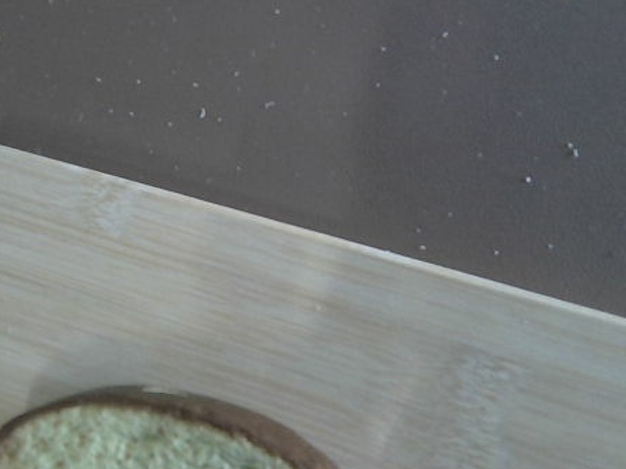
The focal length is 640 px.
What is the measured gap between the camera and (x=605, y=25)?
180 millimetres

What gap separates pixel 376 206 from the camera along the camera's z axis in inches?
7.37

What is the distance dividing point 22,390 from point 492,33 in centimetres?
17.0

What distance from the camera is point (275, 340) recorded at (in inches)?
6.89

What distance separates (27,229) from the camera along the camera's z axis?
0.186 meters

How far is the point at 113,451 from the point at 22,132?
10.8 centimetres

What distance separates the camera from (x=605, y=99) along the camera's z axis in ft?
0.588

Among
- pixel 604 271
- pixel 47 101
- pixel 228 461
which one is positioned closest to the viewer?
pixel 228 461

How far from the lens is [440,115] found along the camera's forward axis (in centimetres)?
18.5

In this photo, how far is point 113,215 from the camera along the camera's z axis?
0.183m

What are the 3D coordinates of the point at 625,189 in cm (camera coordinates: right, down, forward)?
(8.4, -1.2, 17.8)

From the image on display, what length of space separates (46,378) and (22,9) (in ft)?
0.396

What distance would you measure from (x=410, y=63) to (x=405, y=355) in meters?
0.083

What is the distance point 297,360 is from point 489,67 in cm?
9.8

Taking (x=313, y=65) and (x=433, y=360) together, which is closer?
(x=433, y=360)

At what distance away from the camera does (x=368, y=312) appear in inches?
6.77

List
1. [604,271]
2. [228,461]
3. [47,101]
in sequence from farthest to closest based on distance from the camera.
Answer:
[47,101], [604,271], [228,461]

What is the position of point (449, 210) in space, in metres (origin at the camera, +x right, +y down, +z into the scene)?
(0.038, -0.007, 0.184)

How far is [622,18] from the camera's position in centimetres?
17.9

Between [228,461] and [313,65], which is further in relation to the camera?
[313,65]

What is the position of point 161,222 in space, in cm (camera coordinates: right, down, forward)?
(-4.3, -0.3, 18.1)

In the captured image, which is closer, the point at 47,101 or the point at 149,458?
the point at 149,458

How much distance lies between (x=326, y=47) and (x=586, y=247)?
92 mm
